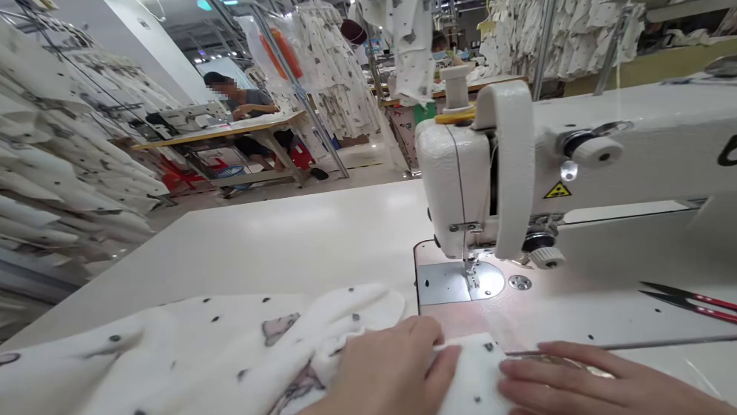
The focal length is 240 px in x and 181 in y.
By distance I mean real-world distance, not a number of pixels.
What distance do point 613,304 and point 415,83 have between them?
951 mm

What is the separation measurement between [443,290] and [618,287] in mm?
174

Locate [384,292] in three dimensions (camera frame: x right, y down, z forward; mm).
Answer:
(18, 124, 258)

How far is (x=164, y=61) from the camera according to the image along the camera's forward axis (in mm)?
4228

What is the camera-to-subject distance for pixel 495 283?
0.235m

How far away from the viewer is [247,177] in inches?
85.87

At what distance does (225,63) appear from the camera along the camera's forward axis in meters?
3.196

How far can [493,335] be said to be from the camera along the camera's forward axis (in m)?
0.188

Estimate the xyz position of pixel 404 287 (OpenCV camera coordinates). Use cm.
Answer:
(4.2, 12.2, 26.6)

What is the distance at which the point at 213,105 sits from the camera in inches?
78.21

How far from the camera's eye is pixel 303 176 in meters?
2.434

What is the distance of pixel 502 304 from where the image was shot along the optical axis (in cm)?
21.2

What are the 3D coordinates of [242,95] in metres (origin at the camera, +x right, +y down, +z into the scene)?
(-1.005, -1.204, 2.198)

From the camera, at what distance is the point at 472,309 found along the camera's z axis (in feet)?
0.717
